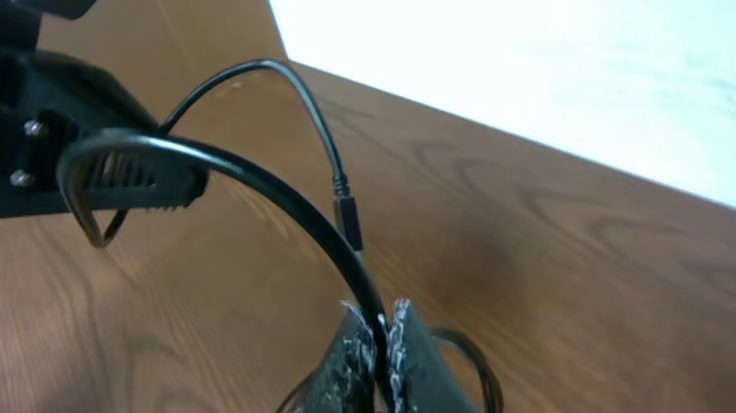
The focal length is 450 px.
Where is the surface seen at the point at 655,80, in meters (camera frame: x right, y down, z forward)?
(0.313, -0.137, 0.472)

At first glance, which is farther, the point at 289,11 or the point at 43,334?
the point at 289,11

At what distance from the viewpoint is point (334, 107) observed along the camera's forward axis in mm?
847

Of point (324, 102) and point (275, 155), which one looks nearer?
point (275, 155)

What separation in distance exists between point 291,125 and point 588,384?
63.3 cm

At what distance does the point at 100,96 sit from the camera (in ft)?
0.666

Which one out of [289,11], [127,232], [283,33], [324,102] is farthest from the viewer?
[283,33]

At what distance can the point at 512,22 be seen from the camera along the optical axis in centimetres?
56.1

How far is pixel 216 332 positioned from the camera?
1.706 ft

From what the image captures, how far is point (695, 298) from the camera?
0.427m

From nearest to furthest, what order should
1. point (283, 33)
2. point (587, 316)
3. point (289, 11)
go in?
point (587, 316) < point (289, 11) < point (283, 33)

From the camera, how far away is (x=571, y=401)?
0.385 m

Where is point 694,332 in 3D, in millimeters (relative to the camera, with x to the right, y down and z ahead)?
(297, 115, 404)

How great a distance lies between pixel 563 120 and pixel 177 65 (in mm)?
752

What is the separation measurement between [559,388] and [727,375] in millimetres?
136

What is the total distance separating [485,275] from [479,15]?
350 mm

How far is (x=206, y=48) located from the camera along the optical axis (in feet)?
3.064

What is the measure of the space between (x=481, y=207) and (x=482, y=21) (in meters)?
0.255

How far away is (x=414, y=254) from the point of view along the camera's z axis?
54.2 centimetres

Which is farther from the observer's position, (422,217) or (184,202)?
(422,217)

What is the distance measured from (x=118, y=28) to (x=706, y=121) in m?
0.930

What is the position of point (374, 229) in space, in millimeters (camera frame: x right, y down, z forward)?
(8, 30, 586)

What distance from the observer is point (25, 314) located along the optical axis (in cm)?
61.1
